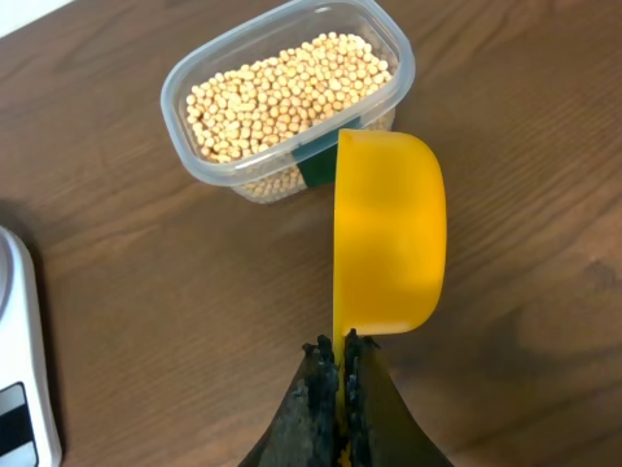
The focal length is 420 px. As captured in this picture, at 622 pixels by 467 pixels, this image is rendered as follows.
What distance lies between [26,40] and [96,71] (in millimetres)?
130

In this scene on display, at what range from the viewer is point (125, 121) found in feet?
1.289

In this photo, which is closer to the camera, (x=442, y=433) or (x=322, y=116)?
(x=442, y=433)

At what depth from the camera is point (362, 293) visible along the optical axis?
102 mm

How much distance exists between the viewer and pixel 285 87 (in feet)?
0.948

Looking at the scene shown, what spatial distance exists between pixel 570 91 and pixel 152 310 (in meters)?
0.341

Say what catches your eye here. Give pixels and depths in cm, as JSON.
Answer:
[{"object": "yellow scoop", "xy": [389, 234], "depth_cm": 10.2}, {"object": "beige beans", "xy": [284, 94], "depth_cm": 28.7}]

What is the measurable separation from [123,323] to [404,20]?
1.107ft

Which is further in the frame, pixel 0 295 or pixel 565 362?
pixel 0 295

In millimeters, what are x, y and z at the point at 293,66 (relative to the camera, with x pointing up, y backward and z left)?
(119, -299, 12)

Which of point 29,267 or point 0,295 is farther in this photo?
point 29,267

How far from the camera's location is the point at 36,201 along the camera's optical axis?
0.374 metres

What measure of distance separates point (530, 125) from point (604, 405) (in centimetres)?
18.6

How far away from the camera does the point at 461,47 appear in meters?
0.338

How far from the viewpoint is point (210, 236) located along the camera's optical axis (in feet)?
1.039

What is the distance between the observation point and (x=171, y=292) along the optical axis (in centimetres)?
30.4

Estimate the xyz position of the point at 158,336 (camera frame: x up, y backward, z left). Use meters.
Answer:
(-0.070, -0.292, 0.103)

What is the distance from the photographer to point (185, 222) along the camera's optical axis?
0.327 meters
